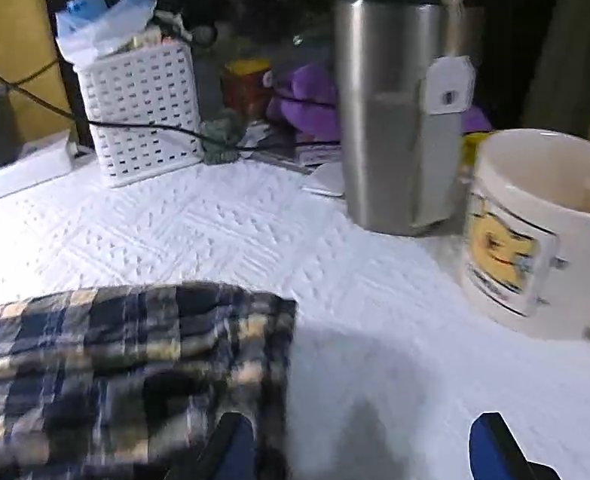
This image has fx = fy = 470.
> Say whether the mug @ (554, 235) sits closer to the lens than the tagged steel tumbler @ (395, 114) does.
Yes
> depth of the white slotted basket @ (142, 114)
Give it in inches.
Roughly 14.1 in
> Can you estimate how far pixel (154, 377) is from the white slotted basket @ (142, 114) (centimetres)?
Roughly 25.1 cm
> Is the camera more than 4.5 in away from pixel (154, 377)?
Yes
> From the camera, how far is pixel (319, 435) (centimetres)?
Roughly 18.7 cm
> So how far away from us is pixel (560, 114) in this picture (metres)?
Roughly 0.519 m
